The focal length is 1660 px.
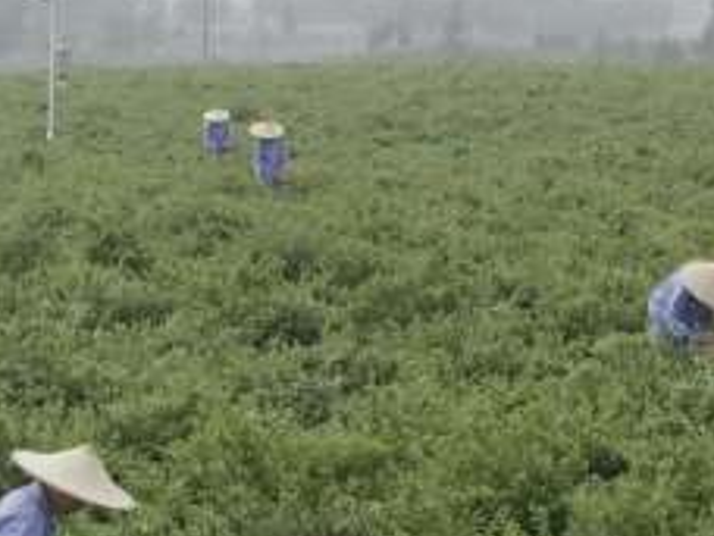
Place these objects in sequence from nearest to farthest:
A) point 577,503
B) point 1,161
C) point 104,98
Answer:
1. point 577,503
2. point 1,161
3. point 104,98

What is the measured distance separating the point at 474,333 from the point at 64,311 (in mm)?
2809

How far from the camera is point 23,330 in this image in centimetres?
1081

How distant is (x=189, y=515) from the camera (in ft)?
24.0

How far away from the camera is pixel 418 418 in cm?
897

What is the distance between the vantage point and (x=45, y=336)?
34.5ft

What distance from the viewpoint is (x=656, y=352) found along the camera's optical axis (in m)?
10.4

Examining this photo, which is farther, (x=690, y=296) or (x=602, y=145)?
(x=602, y=145)

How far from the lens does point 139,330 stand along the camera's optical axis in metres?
11.0

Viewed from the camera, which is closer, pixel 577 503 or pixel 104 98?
pixel 577 503

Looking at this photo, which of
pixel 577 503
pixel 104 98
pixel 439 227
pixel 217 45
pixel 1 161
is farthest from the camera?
pixel 217 45

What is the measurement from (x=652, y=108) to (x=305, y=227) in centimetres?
1104

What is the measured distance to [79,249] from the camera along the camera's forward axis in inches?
522

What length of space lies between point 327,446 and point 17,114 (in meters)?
17.1

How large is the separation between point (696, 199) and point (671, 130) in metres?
5.84

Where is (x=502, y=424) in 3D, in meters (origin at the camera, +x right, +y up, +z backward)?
(0.74, -0.81, -8.68)

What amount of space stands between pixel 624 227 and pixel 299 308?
4.18 metres

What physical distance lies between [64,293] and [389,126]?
1110 centimetres

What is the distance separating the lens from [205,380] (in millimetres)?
9601

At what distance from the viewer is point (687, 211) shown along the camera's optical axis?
1541 centimetres

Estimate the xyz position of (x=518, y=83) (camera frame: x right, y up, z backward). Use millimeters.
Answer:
(2508, 2907, -27158)

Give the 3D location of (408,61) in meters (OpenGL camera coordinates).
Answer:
(1.01, 4.22, -34.88)
